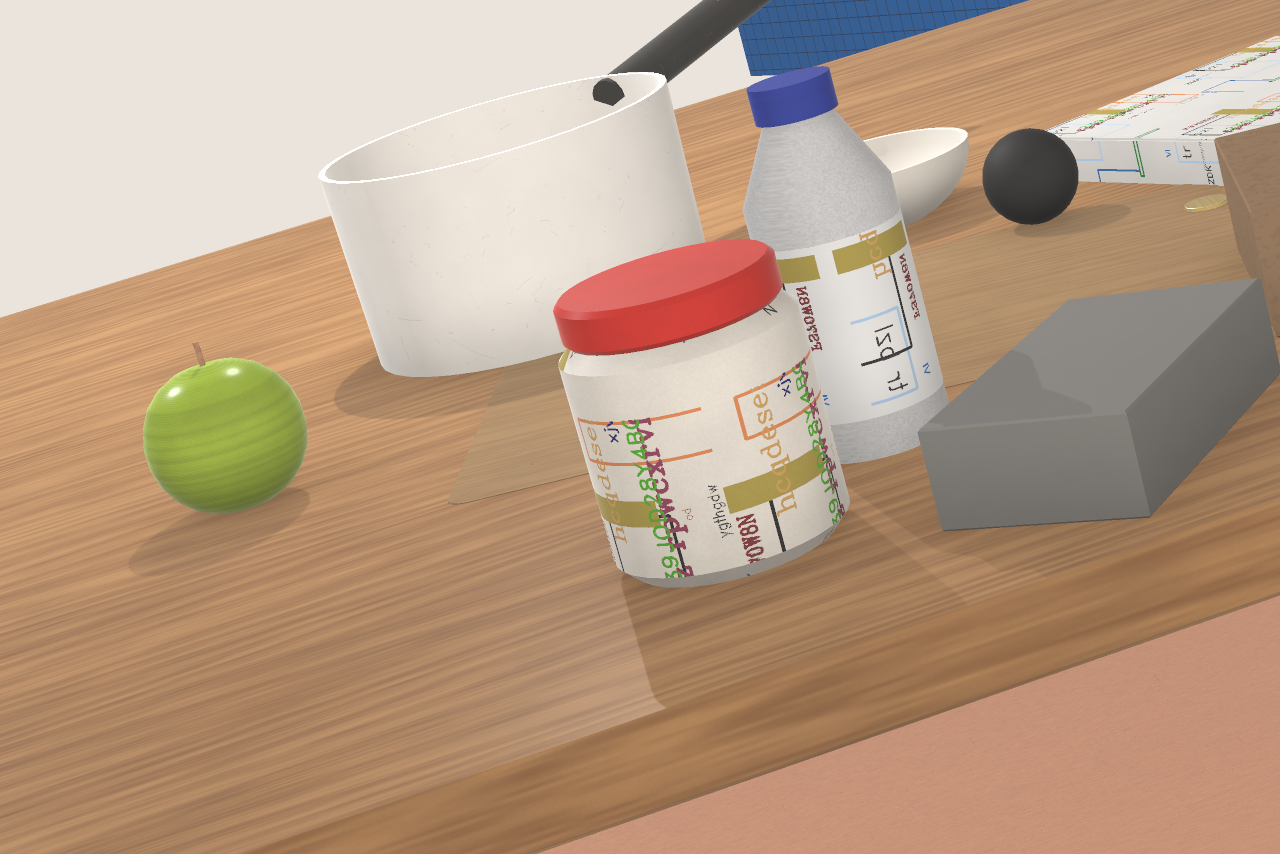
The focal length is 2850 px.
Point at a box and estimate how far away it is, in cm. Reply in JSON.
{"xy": [1101, 407], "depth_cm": 87.5}
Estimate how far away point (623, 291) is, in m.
0.923
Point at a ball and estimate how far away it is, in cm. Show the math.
Pixel: (1030, 176)
Endpoints: (996, 210), (1064, 142)
Apparent size = √((1064 - 996)² + (210 - 142)²) = 96 px
Physical size ≈ 4.2 cm
Depth = focal length × physical size / apparent size = 2850 × 4.2 / 96 = 124.7 cm
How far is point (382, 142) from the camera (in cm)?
140.1
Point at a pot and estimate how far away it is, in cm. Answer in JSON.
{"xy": [520, 210], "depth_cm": 126.8}
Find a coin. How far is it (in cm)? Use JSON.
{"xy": [1206, 203], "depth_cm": 122.1}
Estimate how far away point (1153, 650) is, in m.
2.703
